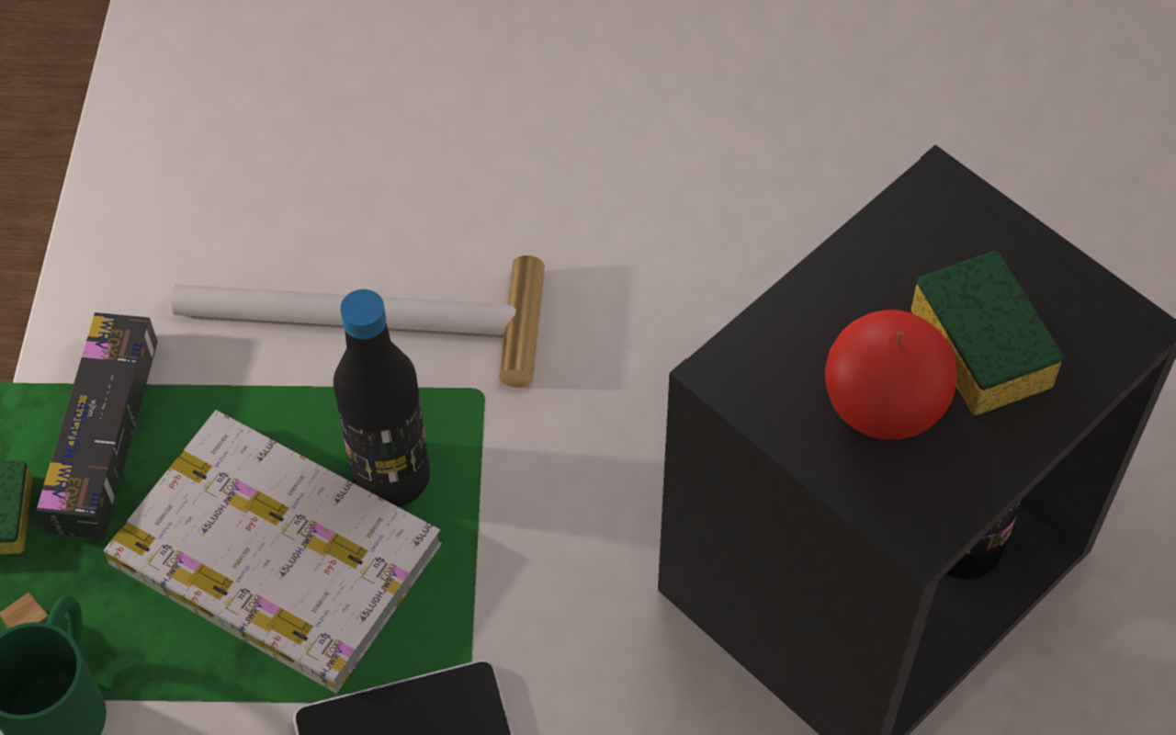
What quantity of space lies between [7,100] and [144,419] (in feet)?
4.295

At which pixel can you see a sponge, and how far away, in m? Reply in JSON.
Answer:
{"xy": [989, 332], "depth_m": 1.256}

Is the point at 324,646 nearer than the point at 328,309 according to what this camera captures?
Yes

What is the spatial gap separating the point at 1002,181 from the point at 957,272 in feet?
1.612

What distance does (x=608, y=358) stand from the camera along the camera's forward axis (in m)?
1.652

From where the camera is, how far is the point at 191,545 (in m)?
1.538

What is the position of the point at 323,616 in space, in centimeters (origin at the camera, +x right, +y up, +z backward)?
(-19.3, -18.2, -150.6)

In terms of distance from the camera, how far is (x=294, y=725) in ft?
4.851

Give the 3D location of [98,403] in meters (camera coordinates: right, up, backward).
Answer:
(-0.377, -0.028, -1.588)

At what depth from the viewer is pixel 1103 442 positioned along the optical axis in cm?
142.3

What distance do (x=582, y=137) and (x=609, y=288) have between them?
0.159 meters

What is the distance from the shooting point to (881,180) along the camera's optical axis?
174.6 centimetres

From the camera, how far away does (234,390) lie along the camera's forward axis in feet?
5.373

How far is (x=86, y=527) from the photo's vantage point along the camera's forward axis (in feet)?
5.095

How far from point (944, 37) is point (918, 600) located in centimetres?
75.6

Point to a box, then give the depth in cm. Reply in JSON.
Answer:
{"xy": [97, 426], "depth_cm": 157.7}

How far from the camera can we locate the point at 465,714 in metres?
1.481

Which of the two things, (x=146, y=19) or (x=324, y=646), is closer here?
(x=324, y=646)
